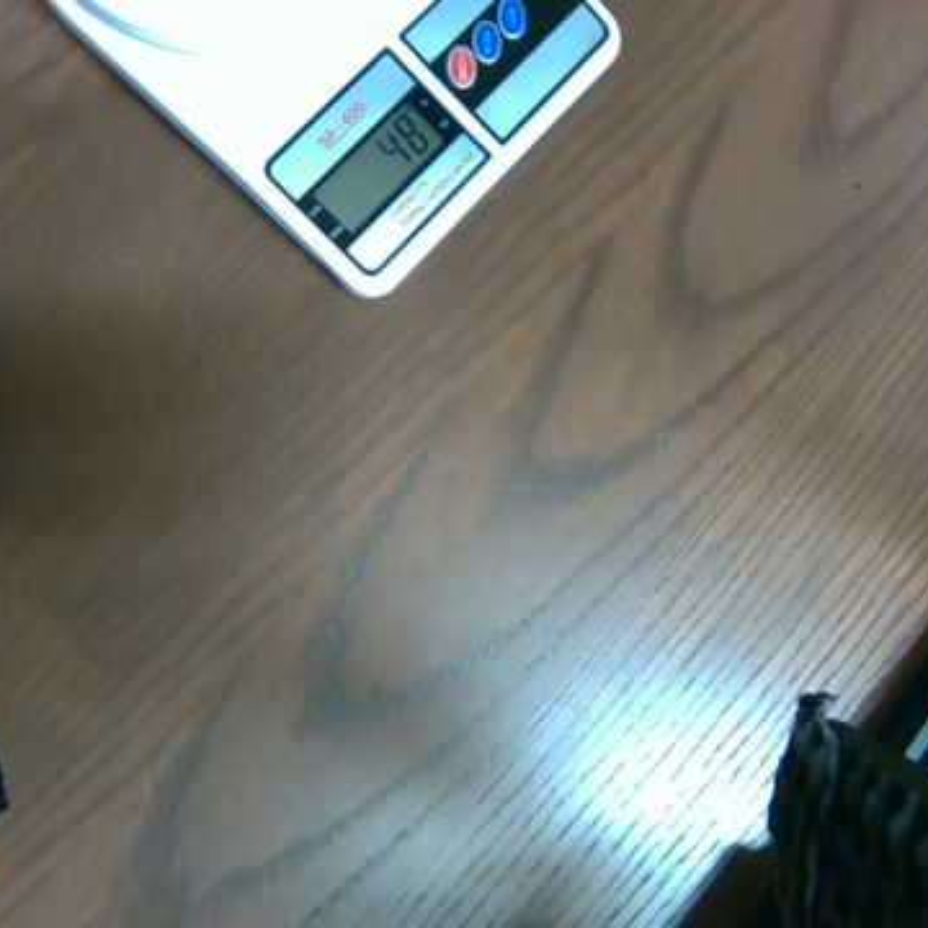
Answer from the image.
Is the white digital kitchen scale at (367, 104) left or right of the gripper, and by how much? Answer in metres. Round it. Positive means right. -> -0.01
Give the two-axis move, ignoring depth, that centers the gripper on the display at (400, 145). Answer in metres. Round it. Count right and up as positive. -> +0.00, +0.04
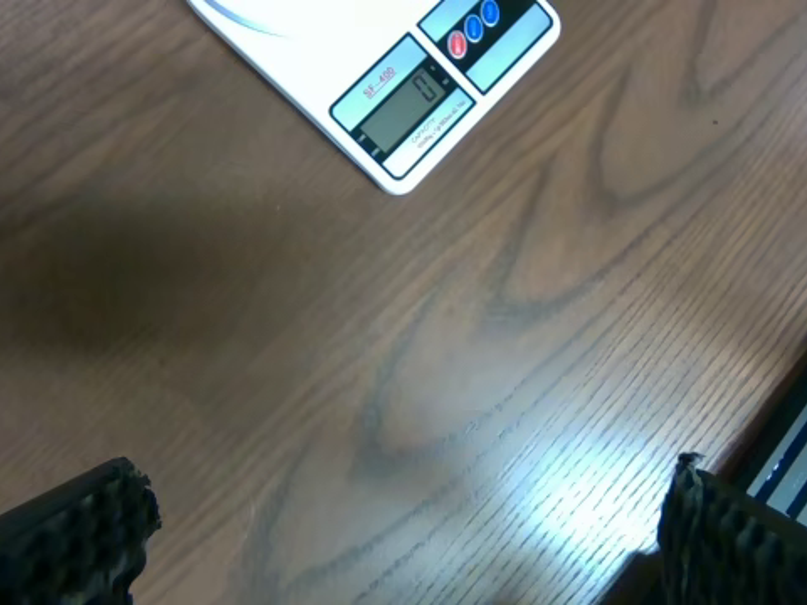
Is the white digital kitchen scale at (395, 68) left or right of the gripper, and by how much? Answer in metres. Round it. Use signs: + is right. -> -0.01
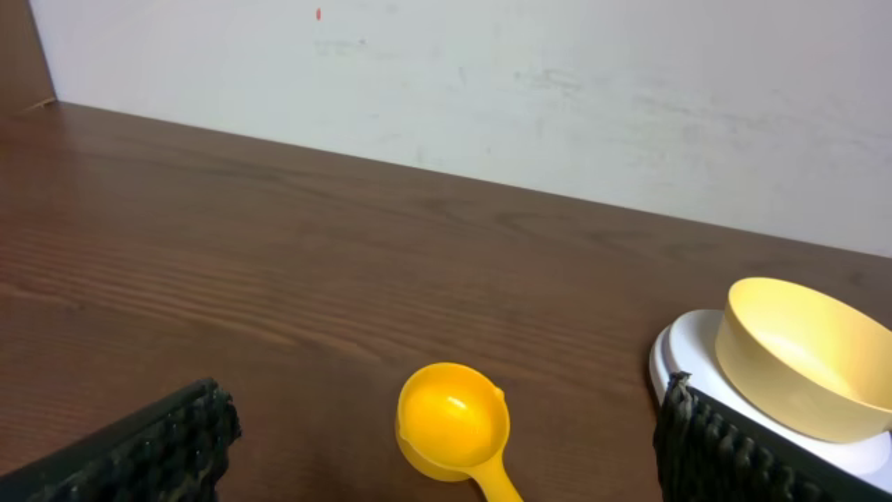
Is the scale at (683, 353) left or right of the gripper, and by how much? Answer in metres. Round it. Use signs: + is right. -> +0.17
